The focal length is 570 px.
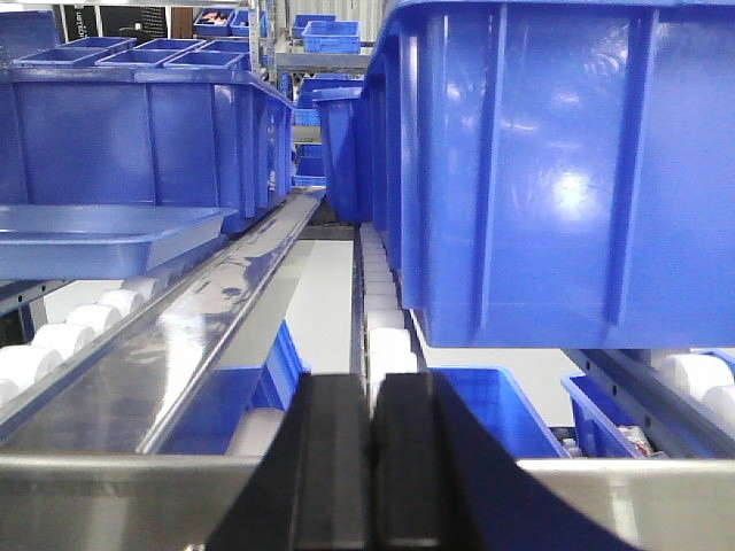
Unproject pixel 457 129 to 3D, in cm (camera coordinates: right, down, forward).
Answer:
(4.3, -6.0, 26.5)

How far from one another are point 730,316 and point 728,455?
8.8 centimetres

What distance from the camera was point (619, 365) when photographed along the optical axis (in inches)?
14.07

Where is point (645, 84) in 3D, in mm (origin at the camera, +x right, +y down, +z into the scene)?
(127, -79, 260)

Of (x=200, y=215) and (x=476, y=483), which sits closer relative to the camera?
(x=476, y=483)

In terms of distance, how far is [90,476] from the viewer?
0.175m

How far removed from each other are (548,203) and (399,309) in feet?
0.507

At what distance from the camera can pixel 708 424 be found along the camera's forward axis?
0.272 metres

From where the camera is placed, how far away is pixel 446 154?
0.269 metres

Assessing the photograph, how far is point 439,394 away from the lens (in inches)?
4.01

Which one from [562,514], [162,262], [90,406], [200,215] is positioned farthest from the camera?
[200,215]

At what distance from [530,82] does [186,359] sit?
204mm

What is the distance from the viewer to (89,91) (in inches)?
23.17

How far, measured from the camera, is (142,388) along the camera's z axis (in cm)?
23.5

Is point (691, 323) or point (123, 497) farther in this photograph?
point (691, 323)

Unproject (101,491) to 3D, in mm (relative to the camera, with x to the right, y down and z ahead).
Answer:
(-81, 72, 174)

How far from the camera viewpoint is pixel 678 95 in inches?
10.34

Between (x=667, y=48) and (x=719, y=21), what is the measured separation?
0.022 m

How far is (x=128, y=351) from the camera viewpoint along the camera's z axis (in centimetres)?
28.1

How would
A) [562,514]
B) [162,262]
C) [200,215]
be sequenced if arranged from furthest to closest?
[200,215] > [162,262] > [562,514]

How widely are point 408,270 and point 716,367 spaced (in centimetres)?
17.1

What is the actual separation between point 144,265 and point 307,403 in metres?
0.304
